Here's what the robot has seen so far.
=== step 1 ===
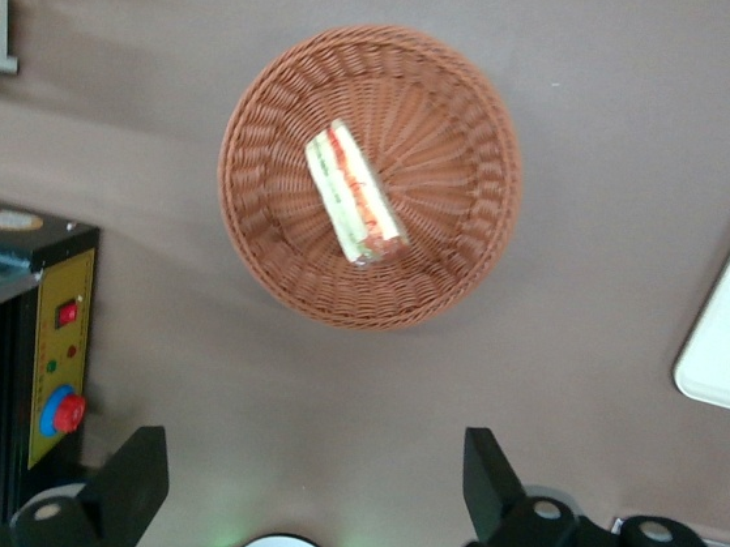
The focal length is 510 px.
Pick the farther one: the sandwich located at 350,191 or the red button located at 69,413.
red button

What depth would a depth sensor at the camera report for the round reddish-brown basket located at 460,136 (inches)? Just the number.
20.2

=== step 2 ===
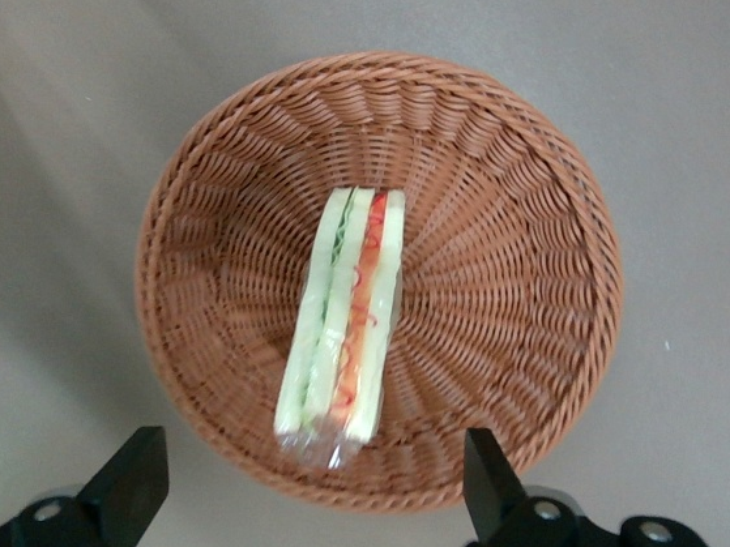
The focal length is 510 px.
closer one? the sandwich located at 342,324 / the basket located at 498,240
sandwich

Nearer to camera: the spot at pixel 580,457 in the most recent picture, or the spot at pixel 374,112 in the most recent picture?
spot at pixel 374,112 in the most recent picture

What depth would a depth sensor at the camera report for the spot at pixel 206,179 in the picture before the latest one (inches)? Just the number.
21.6

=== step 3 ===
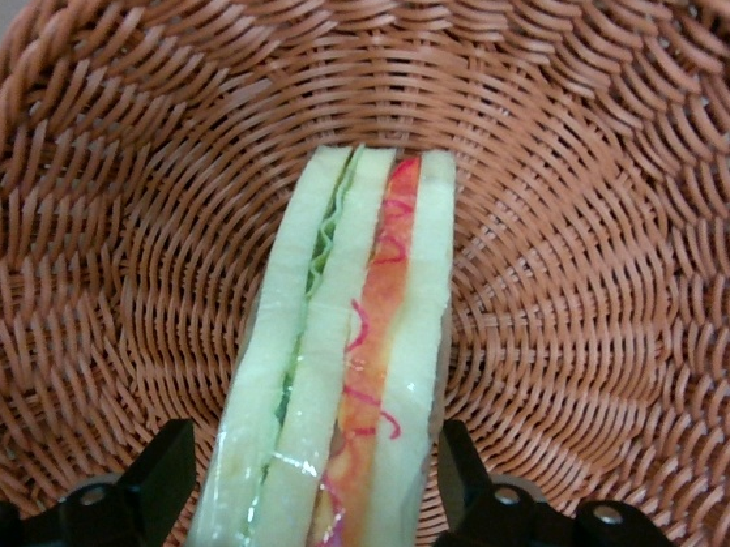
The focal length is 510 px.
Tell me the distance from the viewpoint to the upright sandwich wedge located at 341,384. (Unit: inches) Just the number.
4.9

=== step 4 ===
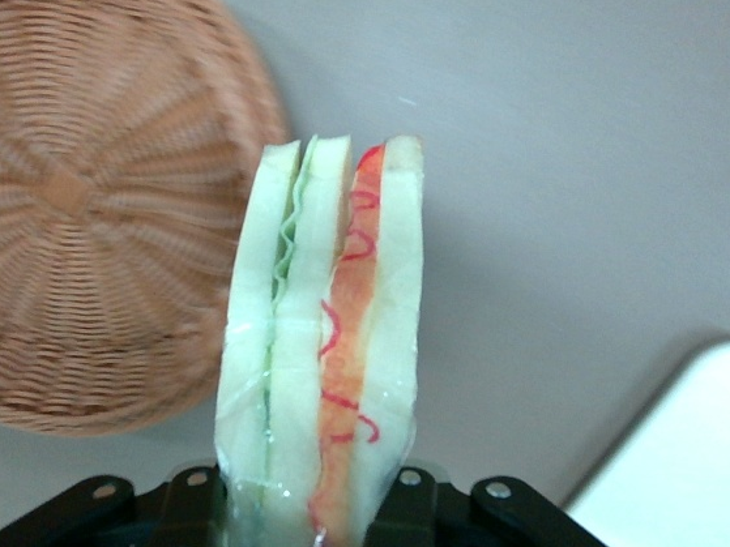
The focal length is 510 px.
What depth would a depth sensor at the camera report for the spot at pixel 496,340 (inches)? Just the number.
13.3

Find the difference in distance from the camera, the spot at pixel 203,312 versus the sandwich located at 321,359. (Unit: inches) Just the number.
8.0

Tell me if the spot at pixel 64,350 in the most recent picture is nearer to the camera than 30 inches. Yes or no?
Yes.

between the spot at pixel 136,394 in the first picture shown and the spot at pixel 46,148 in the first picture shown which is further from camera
spot at pixel 136,394 in the first picture shown

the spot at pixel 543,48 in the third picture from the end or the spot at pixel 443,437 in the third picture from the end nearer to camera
spot at pixel 543,48 in the third picture from the end

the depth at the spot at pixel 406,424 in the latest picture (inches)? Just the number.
4.4

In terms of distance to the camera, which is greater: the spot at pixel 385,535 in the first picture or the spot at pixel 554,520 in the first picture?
spot at pixel 385,535 in the first picture

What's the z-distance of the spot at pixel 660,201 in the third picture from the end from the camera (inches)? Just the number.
13.0

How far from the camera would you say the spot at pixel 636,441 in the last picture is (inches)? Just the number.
13.7

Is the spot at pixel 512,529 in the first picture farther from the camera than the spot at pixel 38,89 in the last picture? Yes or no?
No.

